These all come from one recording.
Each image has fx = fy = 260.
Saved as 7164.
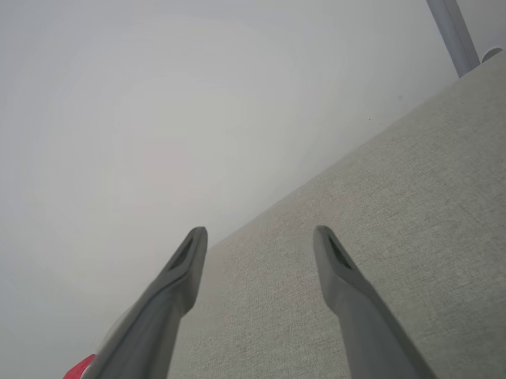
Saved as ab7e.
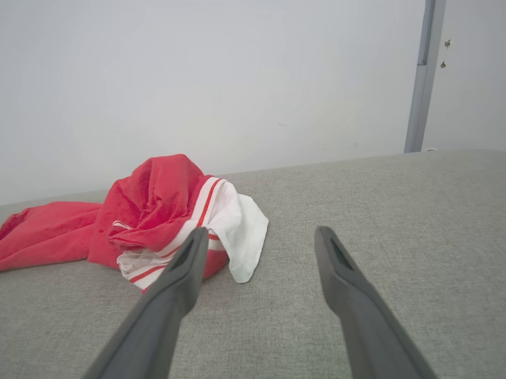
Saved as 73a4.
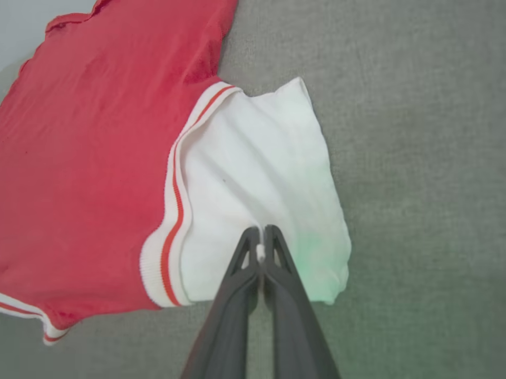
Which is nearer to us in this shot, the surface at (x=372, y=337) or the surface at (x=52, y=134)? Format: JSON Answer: {"result": "surface at (x=372, y=337)"}
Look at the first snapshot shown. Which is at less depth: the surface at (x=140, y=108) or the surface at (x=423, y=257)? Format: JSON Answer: {"result": "surface at (x=423, y=257)"}
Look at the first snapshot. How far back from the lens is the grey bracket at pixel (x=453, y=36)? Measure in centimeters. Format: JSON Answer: {"result_cm": 43.7}
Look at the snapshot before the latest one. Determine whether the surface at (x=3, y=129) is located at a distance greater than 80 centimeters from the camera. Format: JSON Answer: {"result": false}
